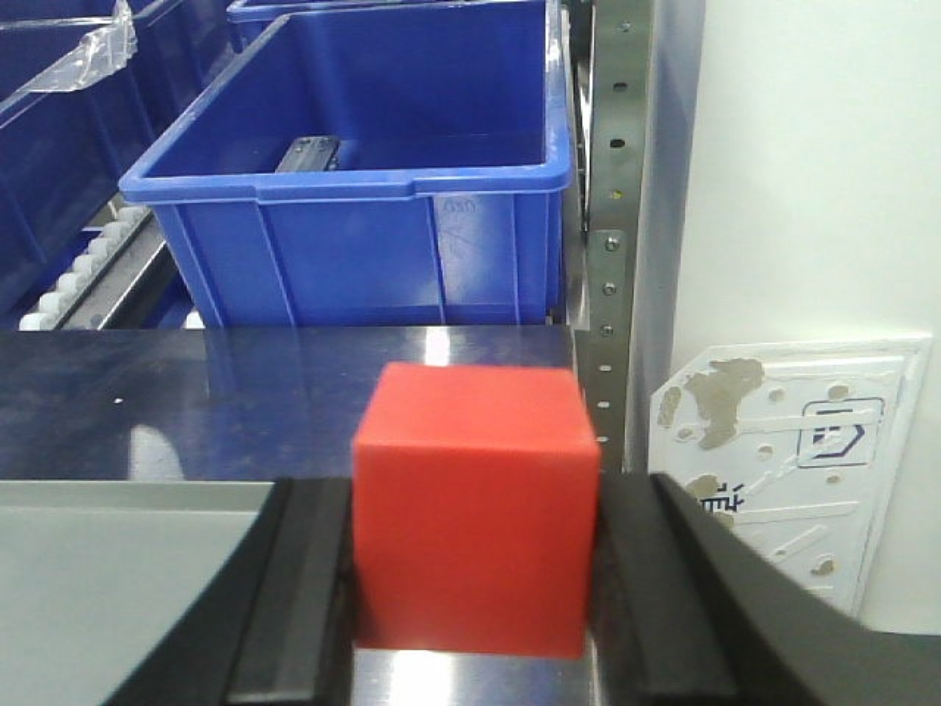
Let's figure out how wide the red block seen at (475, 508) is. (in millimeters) 32
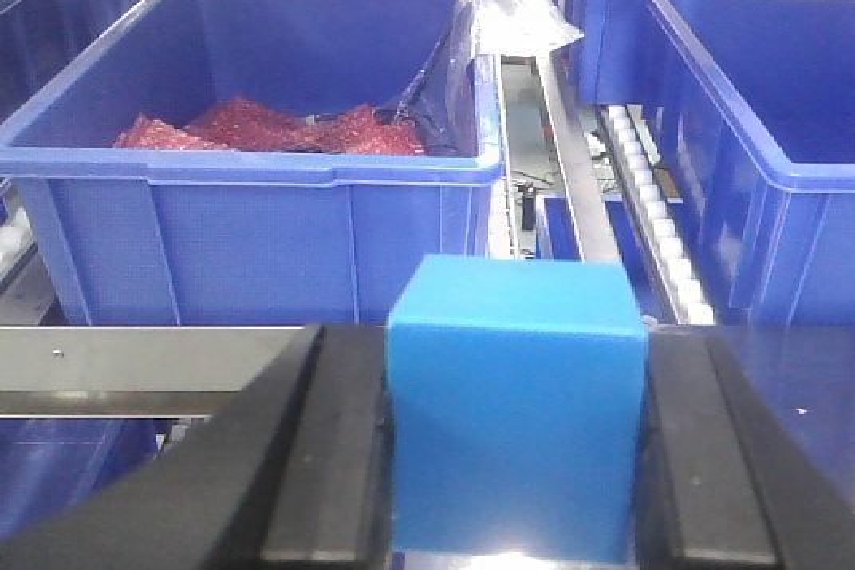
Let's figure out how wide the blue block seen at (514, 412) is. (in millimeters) 32
